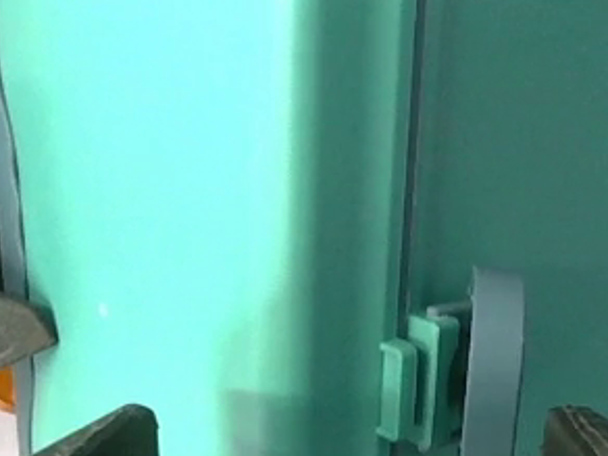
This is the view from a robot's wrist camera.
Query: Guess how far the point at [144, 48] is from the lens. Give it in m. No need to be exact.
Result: 0.18 m.
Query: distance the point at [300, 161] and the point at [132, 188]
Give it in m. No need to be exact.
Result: 0.05 m.
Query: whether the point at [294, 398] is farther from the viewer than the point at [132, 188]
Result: No.
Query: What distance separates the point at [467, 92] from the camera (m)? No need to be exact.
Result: 0.16 m.
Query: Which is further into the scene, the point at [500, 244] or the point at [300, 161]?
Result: The point at [500, 244].
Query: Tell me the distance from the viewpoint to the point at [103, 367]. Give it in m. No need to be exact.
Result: 0.21 m.
